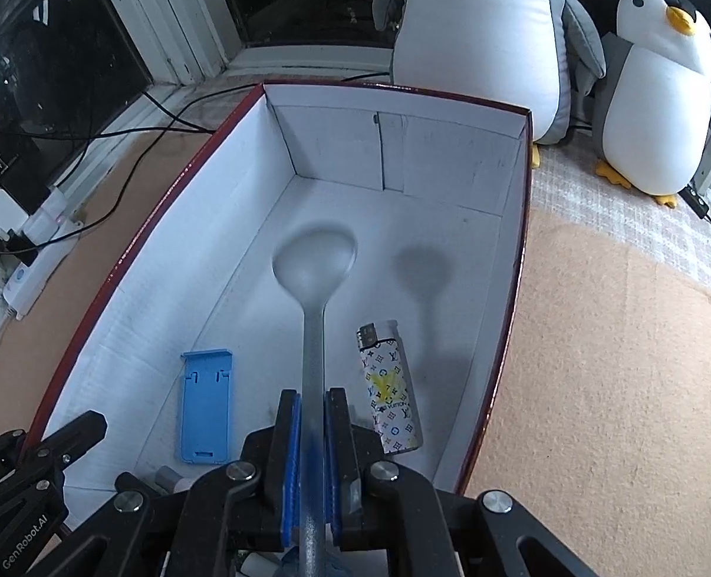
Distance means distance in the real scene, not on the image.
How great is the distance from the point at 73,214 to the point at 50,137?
131 mm

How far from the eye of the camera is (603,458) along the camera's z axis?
177mm

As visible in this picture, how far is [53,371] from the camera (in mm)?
246

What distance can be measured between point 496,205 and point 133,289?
25.8 cm

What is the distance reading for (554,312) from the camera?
0.756 ft

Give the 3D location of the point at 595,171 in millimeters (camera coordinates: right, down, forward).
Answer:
(246, -120, 298)

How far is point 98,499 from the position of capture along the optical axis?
159 mm

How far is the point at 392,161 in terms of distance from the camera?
0.27 metres

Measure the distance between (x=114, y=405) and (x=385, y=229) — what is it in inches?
8.98

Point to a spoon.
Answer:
(313,275)

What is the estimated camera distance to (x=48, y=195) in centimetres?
29.7

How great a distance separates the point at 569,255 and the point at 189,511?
29.0 centimetres

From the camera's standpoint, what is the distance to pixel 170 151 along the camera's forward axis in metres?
0.38

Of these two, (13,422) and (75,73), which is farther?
(75,73)

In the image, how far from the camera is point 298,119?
25.8 centimetres

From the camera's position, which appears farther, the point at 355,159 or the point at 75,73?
the point at 75,73

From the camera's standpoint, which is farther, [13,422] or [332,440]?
[13,422]

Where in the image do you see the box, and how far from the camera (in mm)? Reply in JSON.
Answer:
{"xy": [505, 310], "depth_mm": 129}

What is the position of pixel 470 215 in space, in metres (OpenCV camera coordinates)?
(0.092, -0.058, 0.277)
